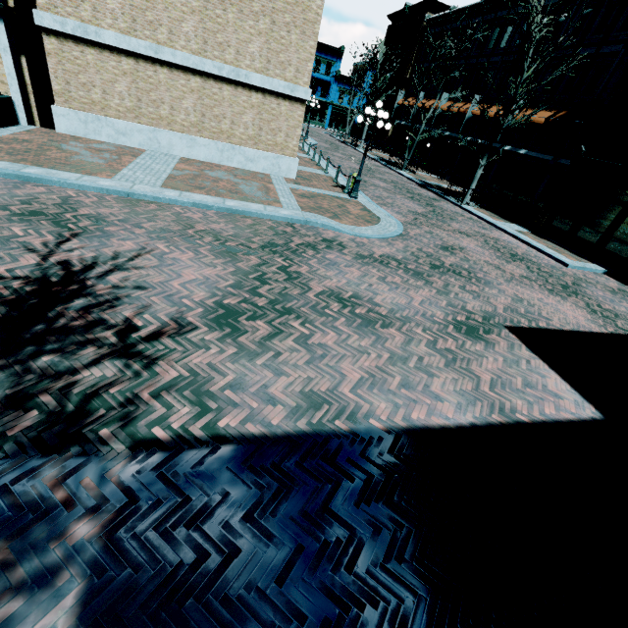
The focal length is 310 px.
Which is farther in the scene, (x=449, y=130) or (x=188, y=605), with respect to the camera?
(x=449, y=130)

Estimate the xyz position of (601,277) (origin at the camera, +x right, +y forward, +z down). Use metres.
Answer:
(11.95, 13.08, -1.53)

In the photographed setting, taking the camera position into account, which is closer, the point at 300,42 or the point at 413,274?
the point at 413,274

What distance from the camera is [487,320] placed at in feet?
23.9

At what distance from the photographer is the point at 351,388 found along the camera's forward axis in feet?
14.7

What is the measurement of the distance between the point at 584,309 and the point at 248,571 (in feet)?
36.8

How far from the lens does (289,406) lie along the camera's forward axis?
13.0 ft

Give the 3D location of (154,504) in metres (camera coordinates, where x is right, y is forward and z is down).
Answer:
(-1.40, 2.76, 1.68)

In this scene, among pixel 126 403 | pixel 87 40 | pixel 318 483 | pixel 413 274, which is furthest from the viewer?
pixel 87 40

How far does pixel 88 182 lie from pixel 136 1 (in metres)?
7.26

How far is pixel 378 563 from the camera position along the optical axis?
109 inches

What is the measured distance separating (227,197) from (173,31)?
22.1ft

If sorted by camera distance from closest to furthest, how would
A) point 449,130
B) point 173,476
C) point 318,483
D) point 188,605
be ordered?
point 188,605, point 173,476, point 318,483, point 449,130

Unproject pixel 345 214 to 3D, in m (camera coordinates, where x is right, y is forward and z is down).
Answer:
(1.20, 11.84, -3.76)

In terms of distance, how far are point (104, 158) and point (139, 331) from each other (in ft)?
30.7

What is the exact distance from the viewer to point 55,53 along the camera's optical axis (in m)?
10.8

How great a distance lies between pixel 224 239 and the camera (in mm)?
7648

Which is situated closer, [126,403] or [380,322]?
[126,403]

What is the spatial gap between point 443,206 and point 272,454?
1869cm

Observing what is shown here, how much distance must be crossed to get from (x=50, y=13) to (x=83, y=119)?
295cm

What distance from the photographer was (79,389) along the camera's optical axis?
3.51 m

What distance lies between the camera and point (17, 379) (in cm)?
344

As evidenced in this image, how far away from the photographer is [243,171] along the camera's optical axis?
13.7m
